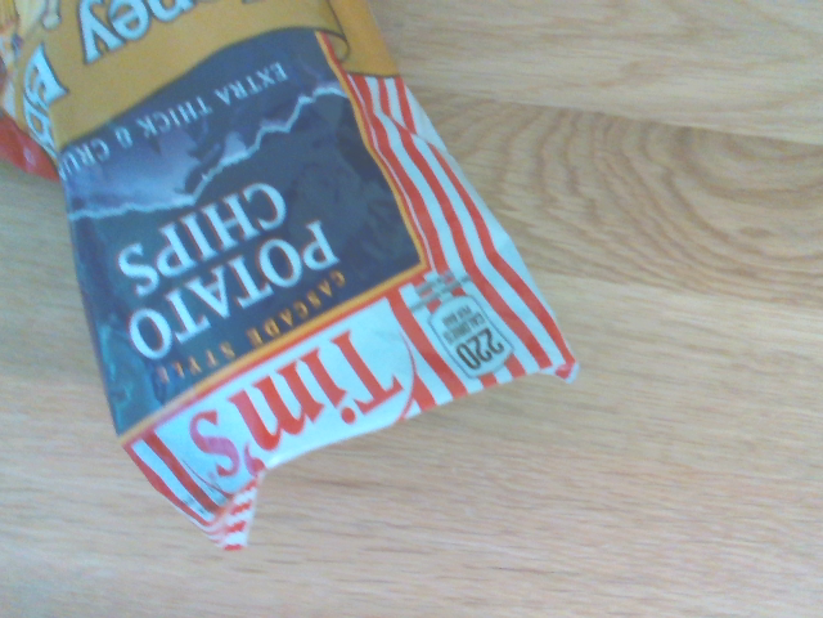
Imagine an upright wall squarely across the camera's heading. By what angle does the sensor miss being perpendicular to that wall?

3 degrees.

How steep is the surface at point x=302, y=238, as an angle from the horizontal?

5 degrees.

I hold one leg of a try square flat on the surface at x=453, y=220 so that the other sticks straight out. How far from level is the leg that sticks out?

59 degrees.

